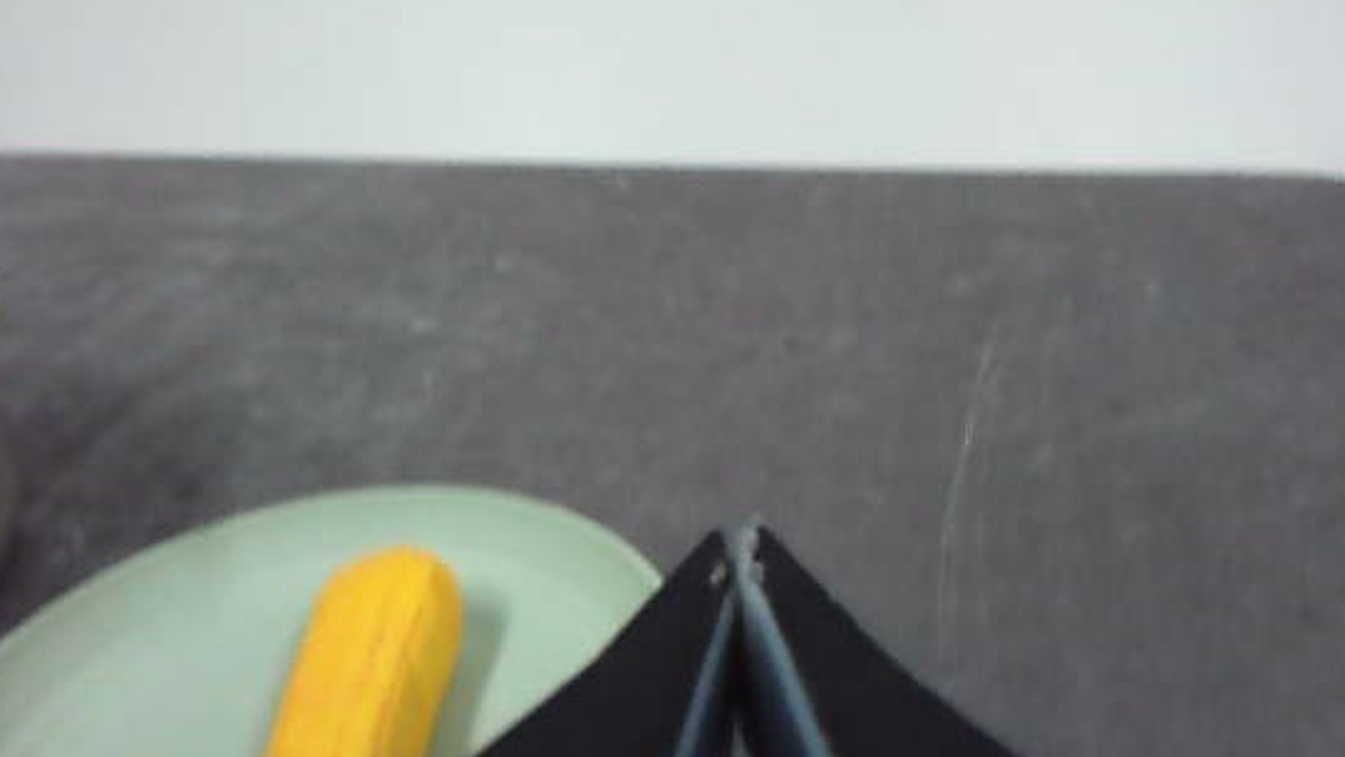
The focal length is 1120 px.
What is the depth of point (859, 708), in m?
0.089
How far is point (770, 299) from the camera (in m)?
0.586
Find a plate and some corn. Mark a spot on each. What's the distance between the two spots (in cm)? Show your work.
Plate: pixel (142, 681), depth ≈ 33.1 cm
Corn: pixel (375, 666), depth ≈ 28.9 cm
Offset in the image plane ≈ 8.4 cm
Depth offset = 33.1 − 28.9 = 4.2 cm
Distance = √(offset in the image plane² + depth offset²) = √(8.4² + 4.2²) = 9.4 cm
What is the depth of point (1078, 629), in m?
0.354
